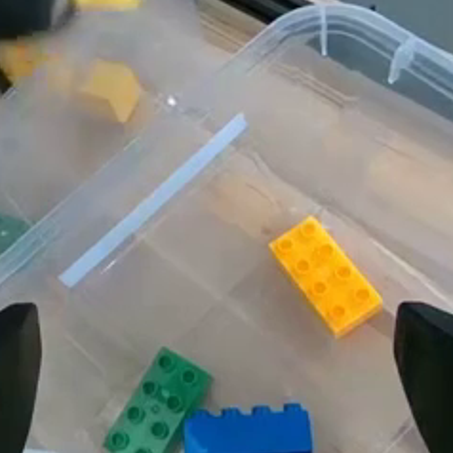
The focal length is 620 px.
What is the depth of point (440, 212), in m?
0.37
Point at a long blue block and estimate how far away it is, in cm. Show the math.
Location: (265, 433)
Opposite edges: (183, 437), (308, 429)
Apparent span = √((308 − 183)² + (437 − 429)²) = 125 px
Actual span ≈ 6.6 cm
Distance = focal length × actual span ÷ apparent span = 620 × 6.6 ÷ 125 = 32.7 cm
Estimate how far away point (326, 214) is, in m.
0.39
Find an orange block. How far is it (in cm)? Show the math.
Location: (341, 295)
Opposite edges: (292, 229), (360, 320)
Apparent span = √((360 − 292)² + (320 − 229)²) = 114 px
Actual span ≈ 6.5 cm
Distance = focal length × actual span ÷ apparent span = 620 × 6.5 ÷ 114 = 35.4 cm
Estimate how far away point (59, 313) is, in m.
0.40
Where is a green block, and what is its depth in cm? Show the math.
Location: (168, 394)
Opposite edges: (131, 398), (181, 426)
Apparent span = √((181 − 131)² + (426 − 398)²) = 57 px
Actual span ≈ 3.2 cm
Distance = focal length × actual span ÷ apparent span = 620 × 3.2 ÷ 57 = 34.8 cm
